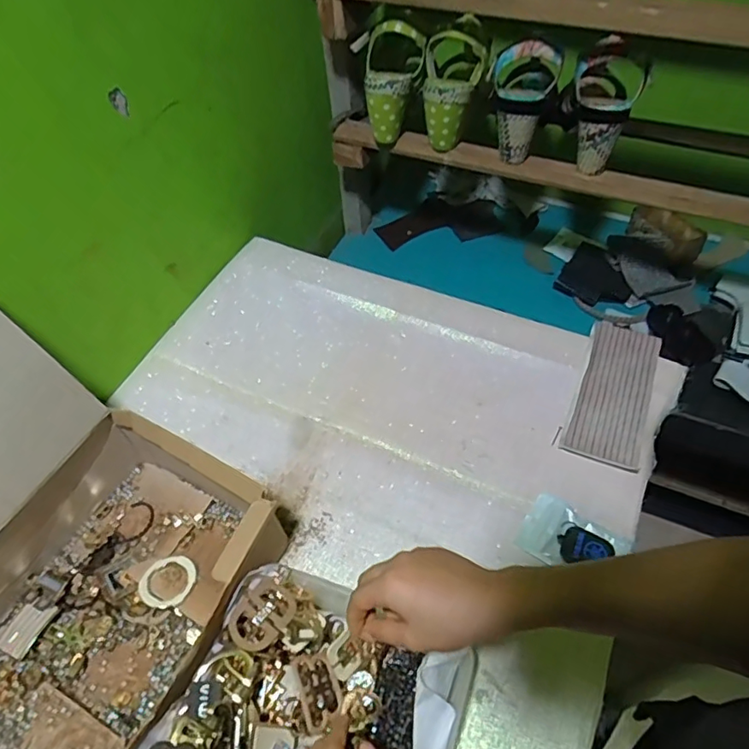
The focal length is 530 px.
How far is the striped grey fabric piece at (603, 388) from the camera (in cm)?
62.0
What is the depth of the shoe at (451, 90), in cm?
70.9
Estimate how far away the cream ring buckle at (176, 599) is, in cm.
50.6
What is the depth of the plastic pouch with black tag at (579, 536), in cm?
53.8
